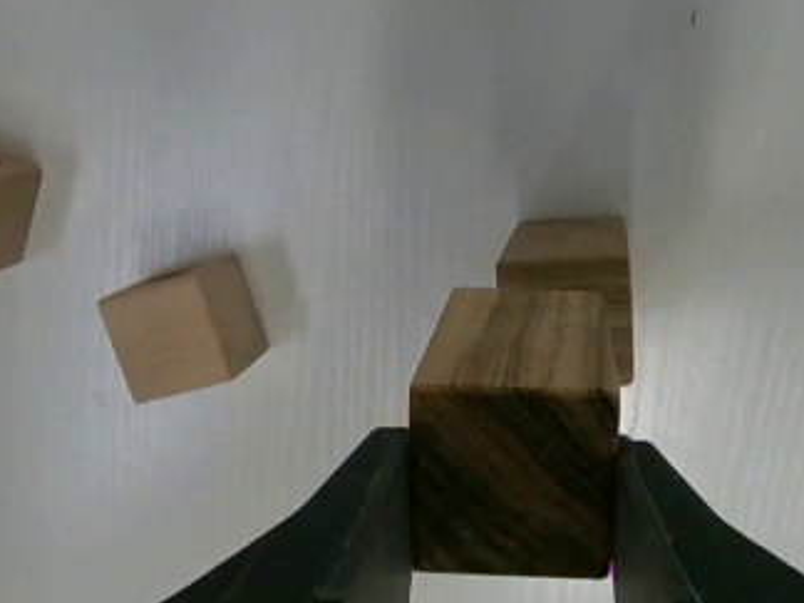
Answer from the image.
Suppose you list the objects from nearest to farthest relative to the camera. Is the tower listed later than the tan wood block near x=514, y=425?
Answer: yes
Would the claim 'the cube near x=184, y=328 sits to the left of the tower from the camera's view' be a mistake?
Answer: no
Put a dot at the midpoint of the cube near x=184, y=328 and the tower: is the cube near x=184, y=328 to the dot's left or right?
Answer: left
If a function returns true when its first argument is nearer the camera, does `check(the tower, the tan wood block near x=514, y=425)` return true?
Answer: no
